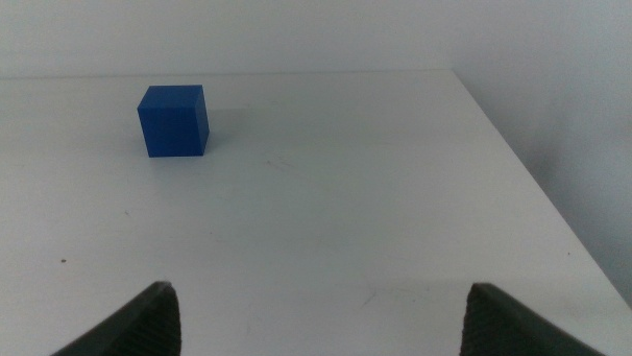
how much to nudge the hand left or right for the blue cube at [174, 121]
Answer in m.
left: 0.12

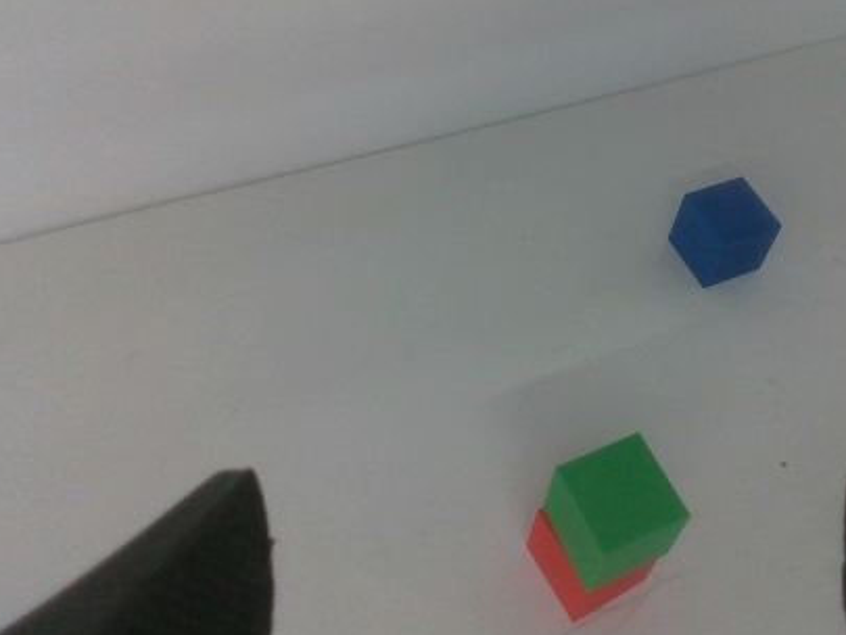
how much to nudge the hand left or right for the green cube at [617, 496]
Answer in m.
right: 0.04

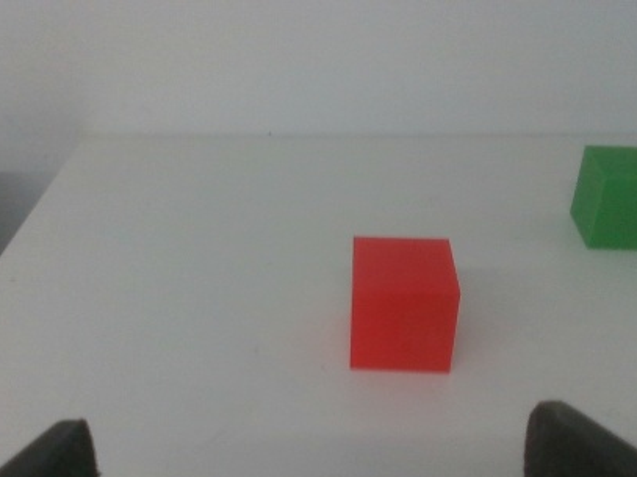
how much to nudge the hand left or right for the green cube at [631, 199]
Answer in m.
right: 0.21

